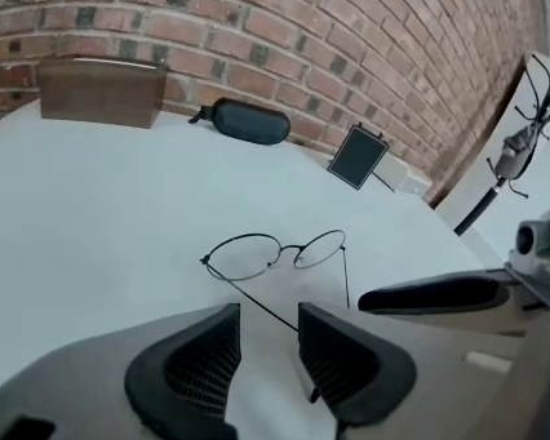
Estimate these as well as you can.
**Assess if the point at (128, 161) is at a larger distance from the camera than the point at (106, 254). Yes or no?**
yes

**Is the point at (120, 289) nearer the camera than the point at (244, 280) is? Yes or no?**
yes

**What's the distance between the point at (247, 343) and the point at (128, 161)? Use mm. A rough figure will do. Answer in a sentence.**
The direct distance between the point at (247, 343) and the point at (128, 161) works out to 235 millimeters.

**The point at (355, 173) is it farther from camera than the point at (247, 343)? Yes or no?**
yes

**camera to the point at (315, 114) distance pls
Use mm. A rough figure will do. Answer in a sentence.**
The camera is separated from the point at (315, 114) by 472 millimeters.

